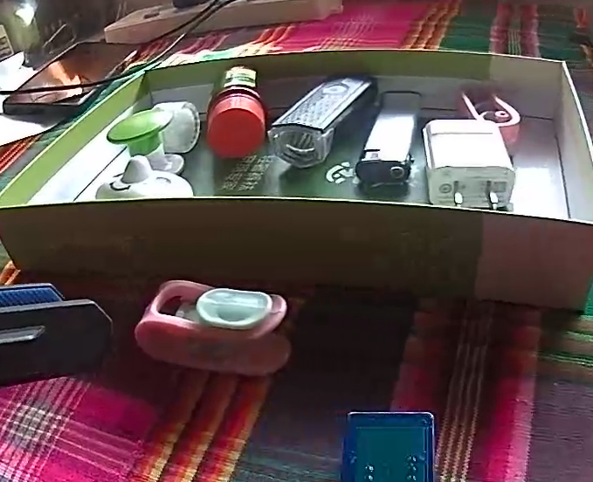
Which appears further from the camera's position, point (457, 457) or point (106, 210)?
point (106, 210)

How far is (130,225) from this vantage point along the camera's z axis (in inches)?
7.56

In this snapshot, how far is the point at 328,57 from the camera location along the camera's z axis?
28.3cm

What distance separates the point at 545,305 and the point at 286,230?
8.7 cm

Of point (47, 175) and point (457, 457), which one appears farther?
point (47, 175)

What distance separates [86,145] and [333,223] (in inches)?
6.94

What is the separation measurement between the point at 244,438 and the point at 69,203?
0.373ft

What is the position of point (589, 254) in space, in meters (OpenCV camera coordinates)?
(0.086, 0.001, 0.143)

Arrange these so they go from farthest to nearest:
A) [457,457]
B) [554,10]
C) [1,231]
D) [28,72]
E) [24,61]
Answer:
[24,61], [554,10], [28,72], [1,231], [457,457]

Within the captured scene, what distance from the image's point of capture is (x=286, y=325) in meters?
0.17

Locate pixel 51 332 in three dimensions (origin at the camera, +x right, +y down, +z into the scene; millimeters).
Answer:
(-63, 19, 125)

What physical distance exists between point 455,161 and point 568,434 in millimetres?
112

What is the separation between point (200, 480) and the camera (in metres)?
0.14

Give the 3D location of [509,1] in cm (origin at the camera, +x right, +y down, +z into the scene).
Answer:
(20.7, -26.8, 50.4)

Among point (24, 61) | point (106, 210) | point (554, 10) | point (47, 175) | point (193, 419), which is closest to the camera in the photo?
point (193, 419)

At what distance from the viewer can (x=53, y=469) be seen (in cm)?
14.6

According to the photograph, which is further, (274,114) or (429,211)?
(274,114)

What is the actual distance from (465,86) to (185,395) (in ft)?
0.68

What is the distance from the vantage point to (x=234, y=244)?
0.602ft

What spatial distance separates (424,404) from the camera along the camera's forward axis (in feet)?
0.46

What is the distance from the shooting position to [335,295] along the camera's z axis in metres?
0.18

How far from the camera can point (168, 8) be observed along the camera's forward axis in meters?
0.57

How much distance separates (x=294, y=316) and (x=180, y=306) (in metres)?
0.04
